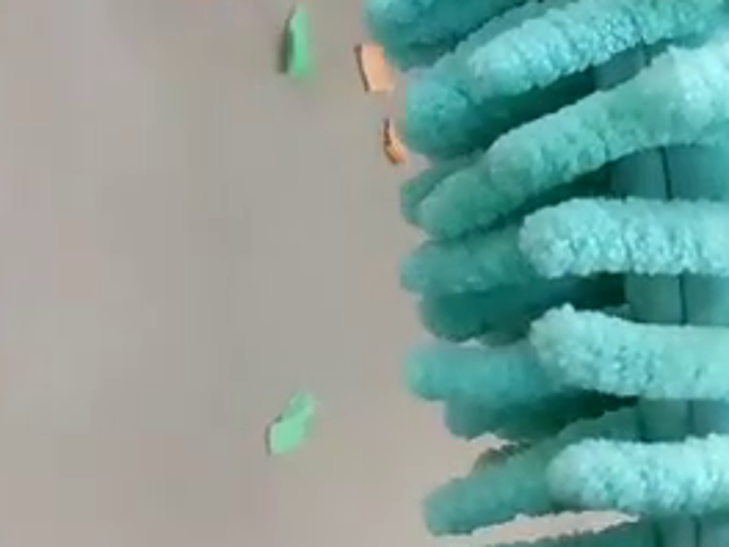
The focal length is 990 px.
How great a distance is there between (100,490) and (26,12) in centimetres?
20.1

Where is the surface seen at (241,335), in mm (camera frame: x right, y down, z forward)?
(-62, 32, 501)

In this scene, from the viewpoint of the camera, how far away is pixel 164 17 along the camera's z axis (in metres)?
0.457

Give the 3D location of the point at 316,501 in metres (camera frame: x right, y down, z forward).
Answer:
(-0.027, 0.127, 0.544)

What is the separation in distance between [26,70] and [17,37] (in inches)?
0.55

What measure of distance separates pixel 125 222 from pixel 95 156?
3.4cm

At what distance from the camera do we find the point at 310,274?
0.554 m

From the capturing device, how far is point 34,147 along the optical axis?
38.3 cm

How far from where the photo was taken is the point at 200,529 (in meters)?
0.460

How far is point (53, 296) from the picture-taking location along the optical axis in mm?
391

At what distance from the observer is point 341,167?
58.2cm

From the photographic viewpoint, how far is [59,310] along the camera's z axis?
1.288 feet

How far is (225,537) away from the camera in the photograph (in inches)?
18.70

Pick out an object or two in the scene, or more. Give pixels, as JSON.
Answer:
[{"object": "fluffy teal duster", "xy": [650, 158]}]
